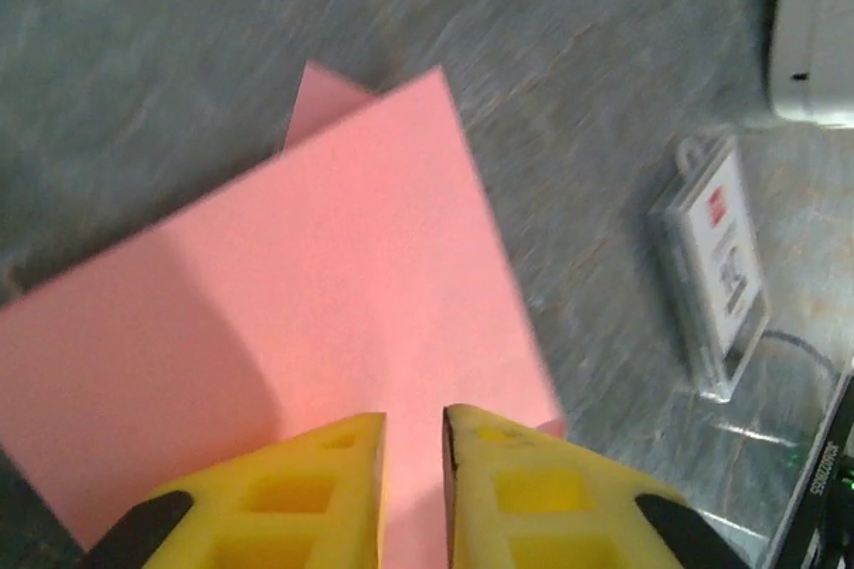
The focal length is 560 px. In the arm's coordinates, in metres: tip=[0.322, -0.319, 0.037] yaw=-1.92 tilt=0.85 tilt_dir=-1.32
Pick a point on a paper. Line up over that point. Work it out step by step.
Paper: pixel (330, 288)
Going straight down, the gripper lands at: (344, 407)
Error right in the image ≈ -0.003 m
Error up in the image ≈ 0.023 m
Image right, in the arm's axes = (cos(yaw), sin(yaw)) = (cos(-1.92), sin(-1.92)) = (-0.342, -0.940)
Image up, in the arm's axes = (-sin(yaw), cos(yaw)) = (0.940, -0.342)
Move = error right · image right + error up · image up = -0.003 · (-0.342, -0.940) + 0.023 · (0.940, -0.342) = (0.023, -0.005) m
New position = tip + move = (0.322, -0.319) + (0.023, -0.005) = (0.345, -0.324) m
Length of the move = √(0.023² + (-0.005)²) = 0.024 m
Lined up to begin with (within 0.02 m)? 0.024 ≥ 0.02, so no
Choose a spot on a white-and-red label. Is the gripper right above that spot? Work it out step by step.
White-and-red label: pixel (721, 265)
Going straight down, the gripper lands at: (344, 407)
Error right in the image ≈ 0.163 m
Error up in the image ≈ 0.018 m
Image right, in the arm's axes = (cos(yaw), sin(yaw)) = (cos(-1.92), sin(-1.92)) = (-0.342, -0.940)
Image up, in the arm's axes = (-sin(yaw), cos(yaw)) = (0.940, -0.342)
Move = error right · image right + error up · image up = 0.163 · (-0.342, -0.940) + 0.018 · (0.940, -0.342) = (-0.039, -0.159) m
New position = tip + move = (0.322, -0.319) + (-0.039, -0.159) = (0.283, -0.478) m
Length of the move = √((-0.039)² + (-0.159)²) = 0.164 m
Lined up (within 0.02 m)? 0.164 ≥ 0.02, so no
